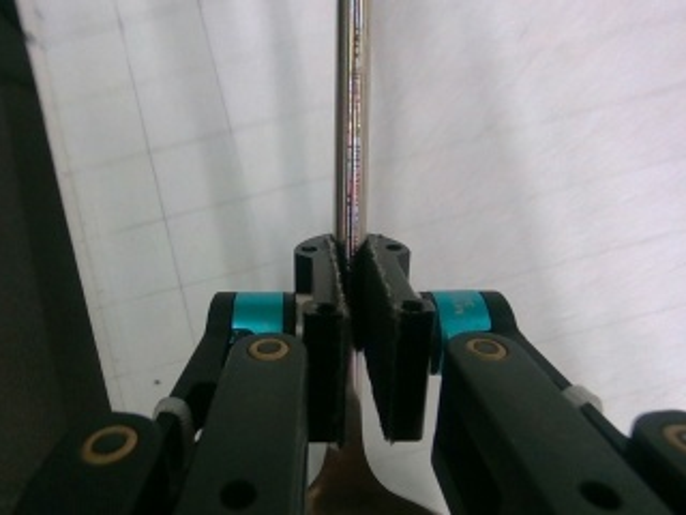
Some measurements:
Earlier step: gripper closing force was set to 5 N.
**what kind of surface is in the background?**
White surface with faint grid lines

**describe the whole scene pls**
A black gripper with teal cylindrical parts and brass-colored rings at its joints is holding a thin, shiny metal shaft that widens near the bottom of the view. Behind it is a pale surface marked with faint grid lines. A dark area runs down the left edge.

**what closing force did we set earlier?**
The closing force was set to 5 N.

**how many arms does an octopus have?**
An octopus has eight arms.

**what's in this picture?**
A black two-finger gripper is closed around a thin, shiny metal rod over a white surface with grid lines.

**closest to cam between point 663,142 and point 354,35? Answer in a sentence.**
That's point 354,35.

